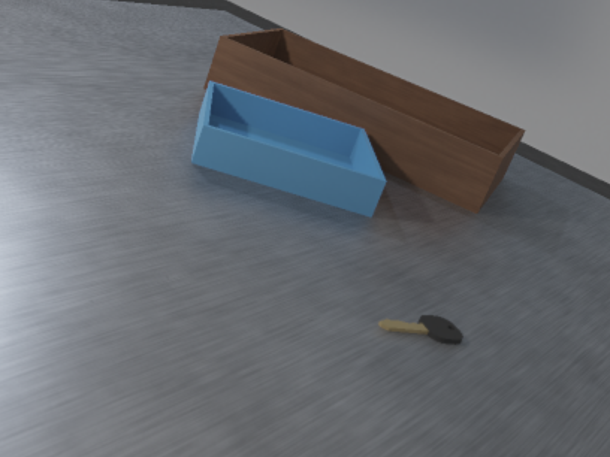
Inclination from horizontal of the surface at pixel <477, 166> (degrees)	90°
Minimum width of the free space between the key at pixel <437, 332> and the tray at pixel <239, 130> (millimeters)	126 mm
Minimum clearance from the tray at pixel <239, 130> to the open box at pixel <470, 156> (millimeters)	9 mm
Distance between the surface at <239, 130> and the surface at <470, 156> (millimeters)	176 mm
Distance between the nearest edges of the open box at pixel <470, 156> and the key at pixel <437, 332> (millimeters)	212 mm
